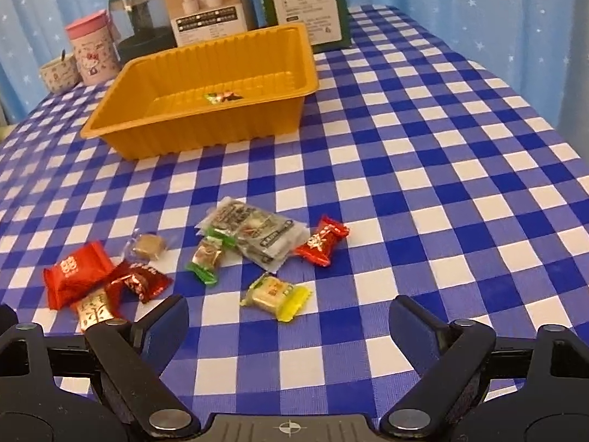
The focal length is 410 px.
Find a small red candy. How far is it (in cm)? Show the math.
Pixel: (322, 243)
Edges: (309, 263), (335, 220)
Size in pixels = √((335 − 309)² + (263 − 220)²) = 50 px
Actual size ≈ 3.9 cm
Depth = focal length × actual size ÷ size in pixels = 410 × 3.9 ÷ 50 = 32.0 cm
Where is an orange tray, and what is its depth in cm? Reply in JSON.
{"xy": [149, 143], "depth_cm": 44.6}
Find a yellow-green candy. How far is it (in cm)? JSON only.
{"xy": [277, 296], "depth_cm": 27.3}
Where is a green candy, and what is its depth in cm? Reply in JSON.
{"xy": [207, 255], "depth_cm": 31.0}
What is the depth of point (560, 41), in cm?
80.3
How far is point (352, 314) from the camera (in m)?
0.26
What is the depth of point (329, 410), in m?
0.21
